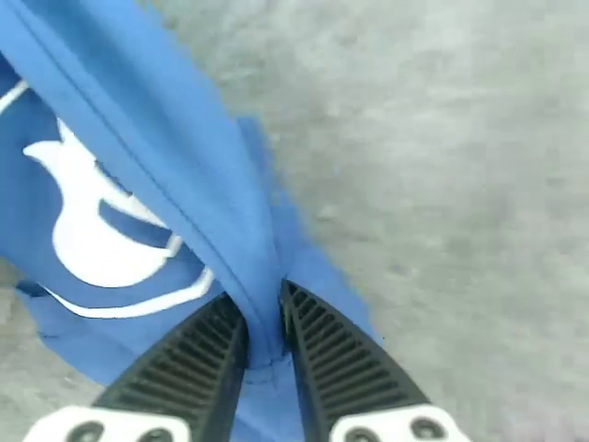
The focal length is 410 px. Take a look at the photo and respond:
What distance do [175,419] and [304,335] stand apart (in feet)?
0.131

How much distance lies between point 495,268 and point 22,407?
246 mm

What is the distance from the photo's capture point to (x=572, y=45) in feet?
0.595

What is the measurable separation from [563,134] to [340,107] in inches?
4.20

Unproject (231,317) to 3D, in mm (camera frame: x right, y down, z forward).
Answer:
(-20, 26, 113)

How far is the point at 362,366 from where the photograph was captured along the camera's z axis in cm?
9.4

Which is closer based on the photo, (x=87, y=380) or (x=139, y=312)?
(x=139, y=312)

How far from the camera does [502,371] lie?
0.230 meters

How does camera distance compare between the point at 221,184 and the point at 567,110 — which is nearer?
the point at 221,184

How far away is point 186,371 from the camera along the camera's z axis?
0.293 ft

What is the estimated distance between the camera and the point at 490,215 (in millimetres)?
203

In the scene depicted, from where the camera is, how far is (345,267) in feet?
0.665

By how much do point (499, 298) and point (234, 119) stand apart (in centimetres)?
16.1

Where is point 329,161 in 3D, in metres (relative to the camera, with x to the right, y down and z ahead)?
(0.011, -0.027, 0.187)

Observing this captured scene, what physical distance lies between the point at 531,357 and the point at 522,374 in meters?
0.011

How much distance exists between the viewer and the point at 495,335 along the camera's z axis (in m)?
0.223

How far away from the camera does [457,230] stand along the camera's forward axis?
0.667 feet

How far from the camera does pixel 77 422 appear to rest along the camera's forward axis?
6.9 centimetres

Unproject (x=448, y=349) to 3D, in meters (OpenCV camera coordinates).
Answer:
(0.078, 0.068, 0.223)

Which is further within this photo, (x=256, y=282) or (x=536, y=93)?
(x=536, y=93)

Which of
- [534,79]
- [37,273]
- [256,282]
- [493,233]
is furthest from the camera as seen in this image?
[493,233]

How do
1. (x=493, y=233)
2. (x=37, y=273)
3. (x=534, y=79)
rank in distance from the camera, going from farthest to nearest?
(x=493, y=233) → (x=534, y=79) → (x=37, y=273)

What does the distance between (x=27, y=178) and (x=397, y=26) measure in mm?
152
